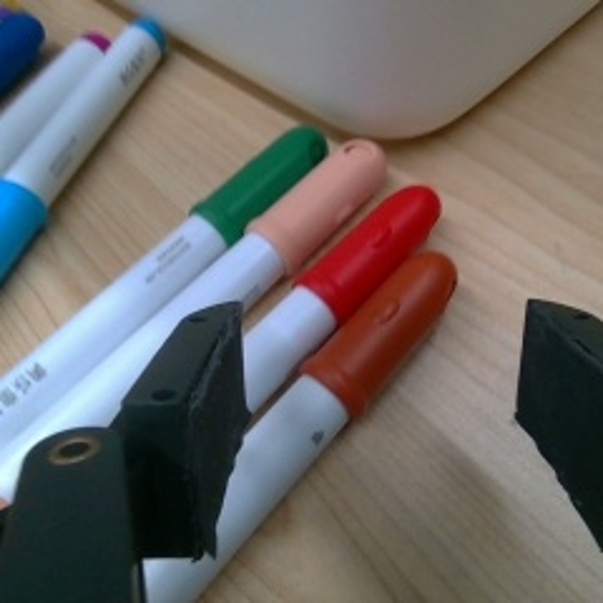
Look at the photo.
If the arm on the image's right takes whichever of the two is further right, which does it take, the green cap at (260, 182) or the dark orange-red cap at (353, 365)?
the dark orange-red cap
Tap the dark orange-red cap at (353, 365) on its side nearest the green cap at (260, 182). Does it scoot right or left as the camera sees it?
right
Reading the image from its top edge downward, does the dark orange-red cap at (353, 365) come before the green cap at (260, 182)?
no
